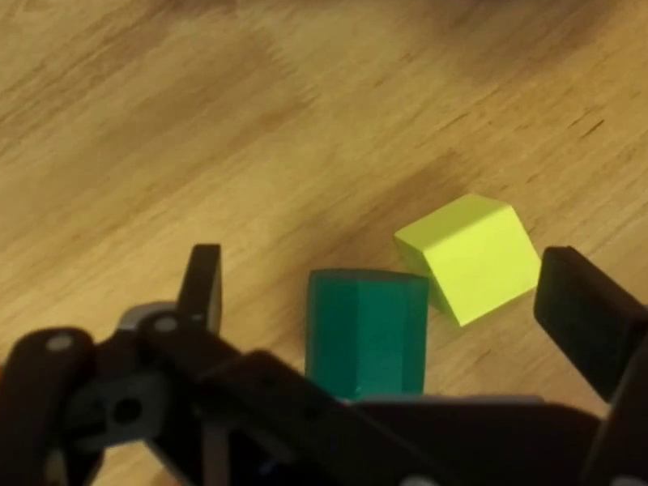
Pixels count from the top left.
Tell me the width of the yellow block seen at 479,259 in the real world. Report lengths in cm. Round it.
3 centimetres or so.
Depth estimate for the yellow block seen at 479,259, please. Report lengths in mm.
I'd say 192 millimetres.
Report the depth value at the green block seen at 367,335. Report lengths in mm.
184 millimetres.
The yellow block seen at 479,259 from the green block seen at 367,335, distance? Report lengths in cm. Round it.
It comes to 4 centimetres.
